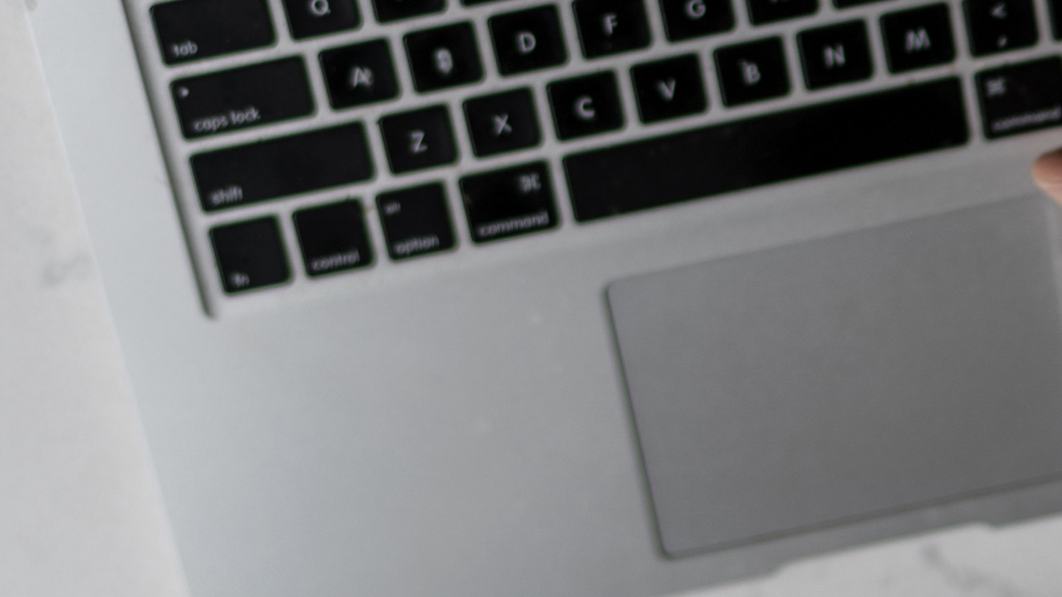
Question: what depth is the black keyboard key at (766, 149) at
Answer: 14.1 inches

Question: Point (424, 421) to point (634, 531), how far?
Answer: 2.2 inches

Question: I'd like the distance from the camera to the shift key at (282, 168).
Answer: 13.9 inches

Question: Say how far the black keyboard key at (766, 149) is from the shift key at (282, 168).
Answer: 4.3 inches

